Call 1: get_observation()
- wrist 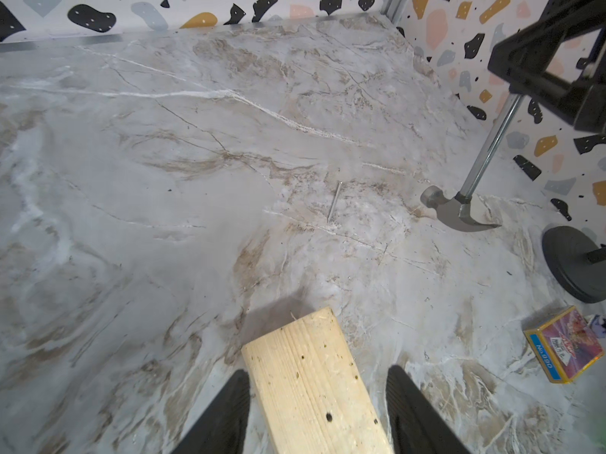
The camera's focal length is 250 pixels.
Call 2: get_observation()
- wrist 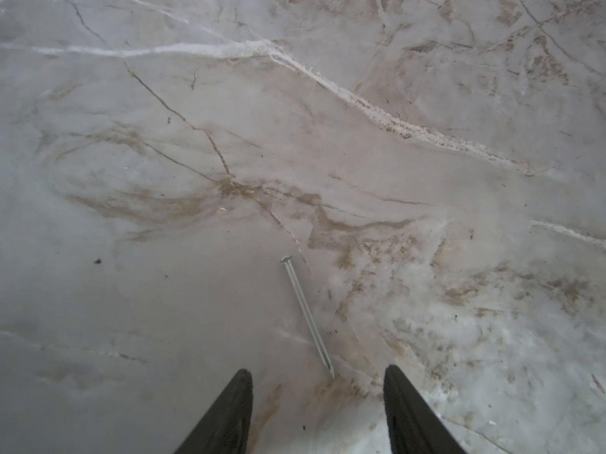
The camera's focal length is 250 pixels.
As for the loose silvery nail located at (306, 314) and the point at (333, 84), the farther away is the point at (333, 84).
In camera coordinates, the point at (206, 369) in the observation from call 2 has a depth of 12.2 centimetres.
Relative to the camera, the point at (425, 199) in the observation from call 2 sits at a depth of 14.9 centimetres.
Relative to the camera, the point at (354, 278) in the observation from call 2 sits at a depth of 13.5 centimetres.
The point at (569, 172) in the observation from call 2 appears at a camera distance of 15.6 centimetres.
